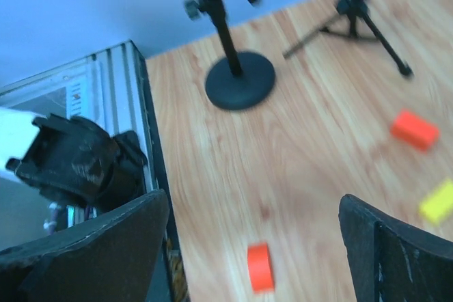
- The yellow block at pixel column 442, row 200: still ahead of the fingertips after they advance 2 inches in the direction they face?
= yes
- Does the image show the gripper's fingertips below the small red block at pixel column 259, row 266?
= no
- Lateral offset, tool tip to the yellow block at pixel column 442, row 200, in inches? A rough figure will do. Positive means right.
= 8
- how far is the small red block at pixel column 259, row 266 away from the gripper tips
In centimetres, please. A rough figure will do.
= 21
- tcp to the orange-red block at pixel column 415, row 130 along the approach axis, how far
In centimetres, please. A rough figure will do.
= 18
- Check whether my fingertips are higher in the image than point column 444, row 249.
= yes
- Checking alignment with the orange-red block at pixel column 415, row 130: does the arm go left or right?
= right
